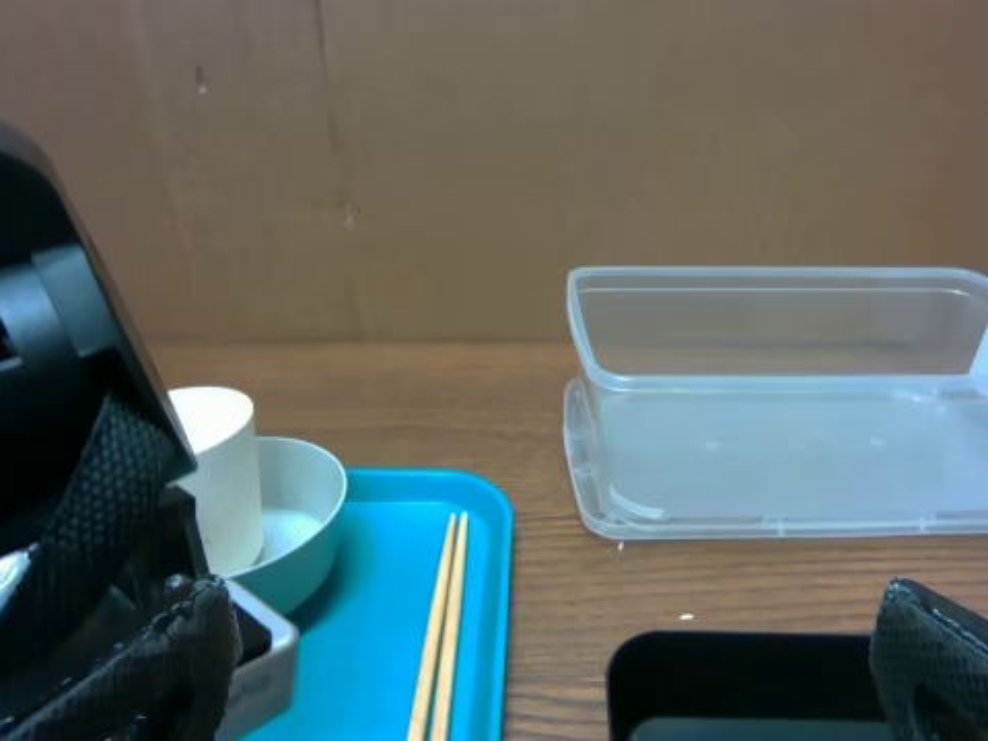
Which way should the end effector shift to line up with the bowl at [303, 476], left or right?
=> left
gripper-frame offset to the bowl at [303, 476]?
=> left: 14.3 cm, down: 14.2 cm, forward: 24.6 cm
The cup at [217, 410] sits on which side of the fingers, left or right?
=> left
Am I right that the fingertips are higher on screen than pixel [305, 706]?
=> yes
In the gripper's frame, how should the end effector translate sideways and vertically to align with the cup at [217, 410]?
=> left: 17.1 cm, down: 8.8 cm
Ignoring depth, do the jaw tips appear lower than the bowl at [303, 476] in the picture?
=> yes
